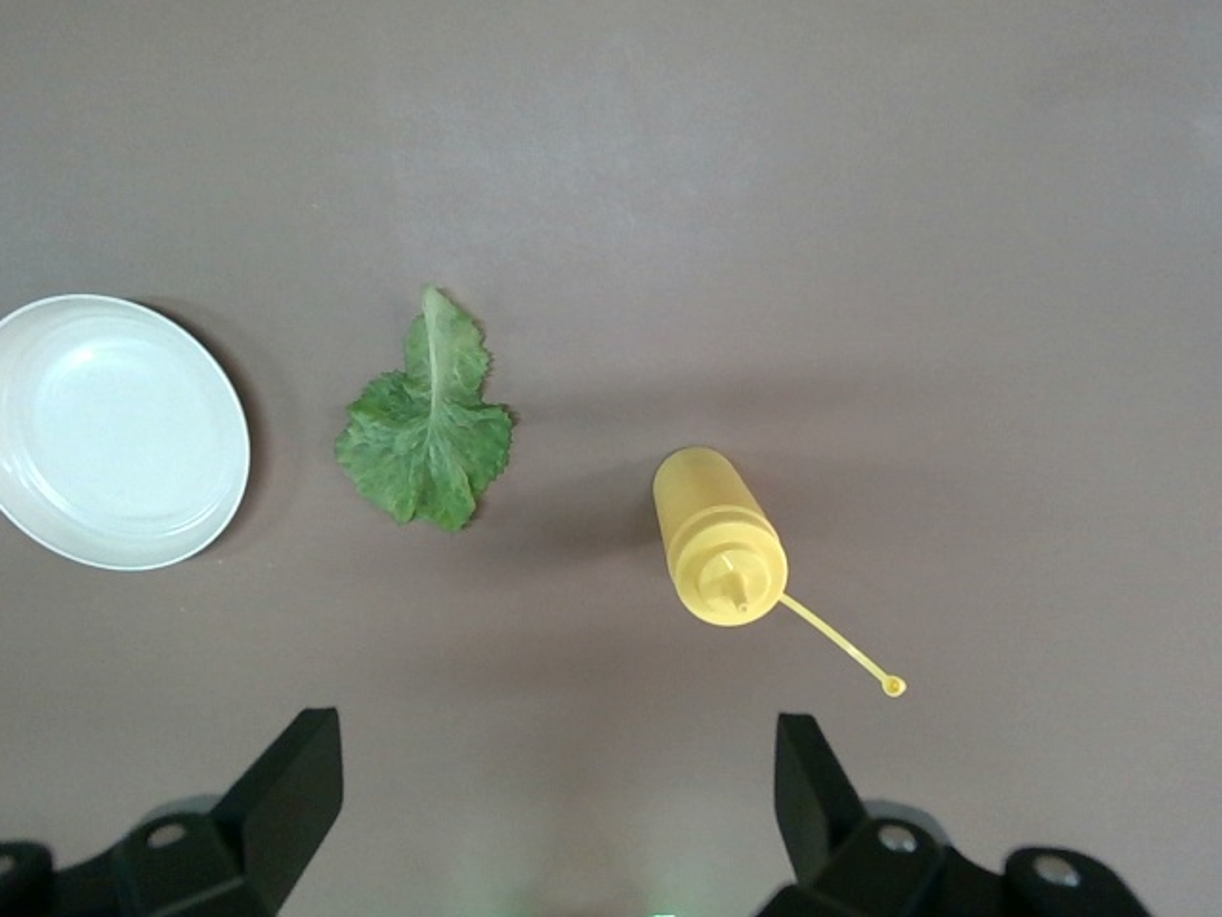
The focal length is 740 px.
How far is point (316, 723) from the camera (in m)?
0.140
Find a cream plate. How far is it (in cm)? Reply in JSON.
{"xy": [115, 430], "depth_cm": 53.6}
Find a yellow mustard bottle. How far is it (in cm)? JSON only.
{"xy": [718, 535], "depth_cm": 39.3}
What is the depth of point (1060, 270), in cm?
52.0
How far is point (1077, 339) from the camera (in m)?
0.533
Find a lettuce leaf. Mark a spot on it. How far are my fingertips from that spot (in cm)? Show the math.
Where the fingertips would meet: at (566, 730), depth ~ 16.4 cm
Lettuce leaf: at (426, 430), depth ~ 52.7 cm
Forward = object depth - fingertip depth = 52.7 - 16.4 = 36.3 cm
Right of the fingertips ~ -12.4 cm
Down from the fingertips ~ -8.2 cm
Distance = sqrt(forward**2 + right**2 + down**2) = sqrt(36.3**2 + (-12.4)**2 + (-8.2)**2) = 39.2 cm
